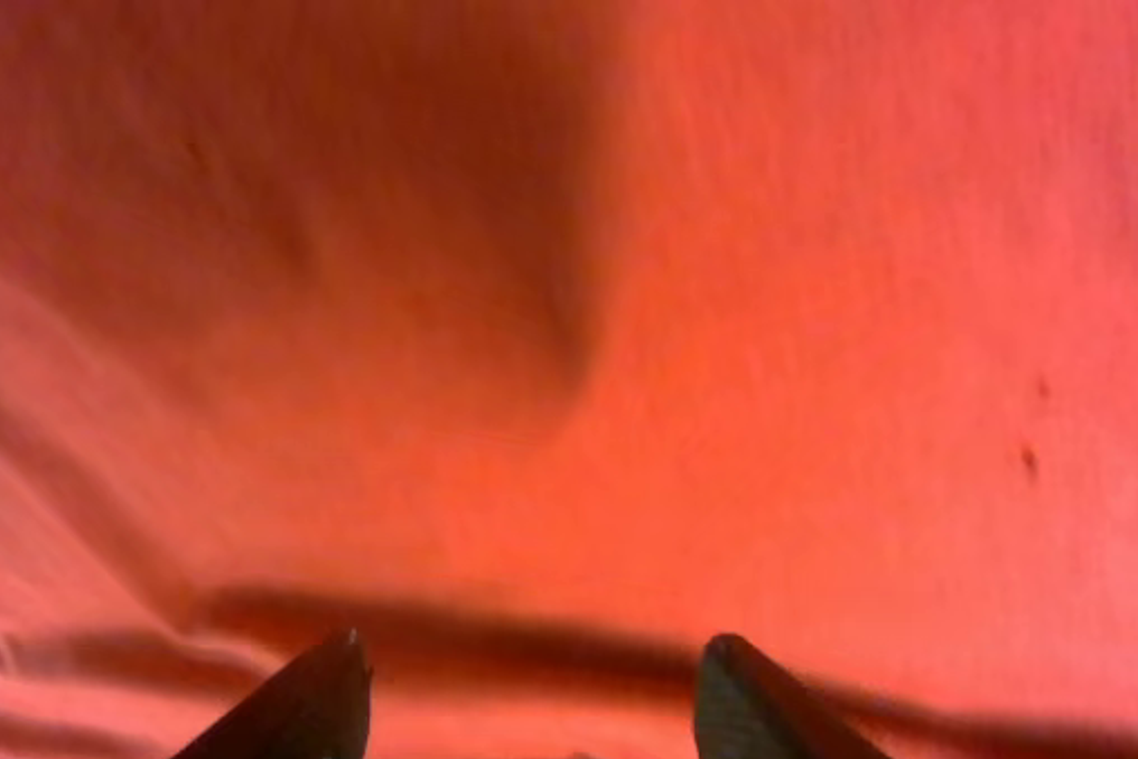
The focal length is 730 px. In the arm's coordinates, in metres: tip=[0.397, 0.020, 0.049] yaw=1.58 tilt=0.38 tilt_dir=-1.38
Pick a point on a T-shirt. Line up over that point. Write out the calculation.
T-shirt: pixel (565, 334)
Going straight down, the gripper lands at: (637, 454)
Offset right in the image ≈ -0.016 m
Offset up in the image ≈ 0.022 m
Image right, in the arm's axes = (cos(yaw), sin(yaw)) = (cos(1.58), sin(1.58)) = (-0.009, 1.000)
Image up, in the arm's axes = (-sin(yaw), cos(yaw)) = (-1.000, -0.009)
Move = offset right * image right + offset up * image up = -0.016 * (-0.009, 1.000) + 0.022 * (-1.000, -0.009) = (-0.022, -0.016) m
New position = tip + move = (0.397, 0.020) + (-0.022, -0.016) = (0.375, 0.004) m
Distance to move = sqrt((-0.022)^2 + (-0.016)^2) = 0.027 m
Lined up before the move (within 0.02 m)? 0.027 >= 0.02, so no
